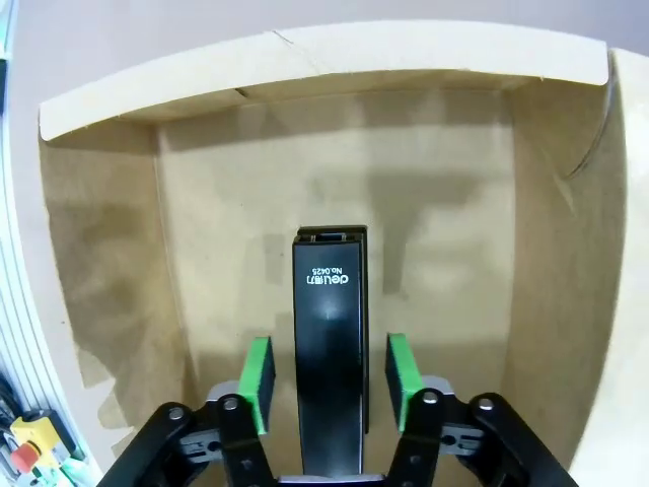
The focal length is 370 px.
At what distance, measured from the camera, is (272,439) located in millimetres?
206

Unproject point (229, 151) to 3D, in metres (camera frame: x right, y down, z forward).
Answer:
(-0.047, -0.049, 0.172)

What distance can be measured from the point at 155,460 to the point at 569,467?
0.147m

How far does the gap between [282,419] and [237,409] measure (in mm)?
107

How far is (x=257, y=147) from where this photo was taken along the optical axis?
17.0 centimetres

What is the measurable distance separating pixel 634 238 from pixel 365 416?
120 millimetres

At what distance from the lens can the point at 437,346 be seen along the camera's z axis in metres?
0.184

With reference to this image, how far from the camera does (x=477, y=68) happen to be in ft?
0.258

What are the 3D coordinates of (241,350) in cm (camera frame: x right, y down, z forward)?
(-4.6, 5.4, 19.4)

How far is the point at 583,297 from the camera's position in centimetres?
10.7

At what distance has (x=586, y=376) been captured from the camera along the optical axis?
4.03 inches

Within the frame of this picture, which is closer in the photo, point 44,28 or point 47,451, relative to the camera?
point 44,28

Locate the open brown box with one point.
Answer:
(335, 86)

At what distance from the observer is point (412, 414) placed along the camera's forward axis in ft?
0.338

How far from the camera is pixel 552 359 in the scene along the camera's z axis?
0.129 m

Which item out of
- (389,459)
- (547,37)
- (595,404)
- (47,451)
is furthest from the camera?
(47,451)

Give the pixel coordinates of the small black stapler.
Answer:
(330, 335)

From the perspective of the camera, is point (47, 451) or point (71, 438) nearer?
point (47, 451)
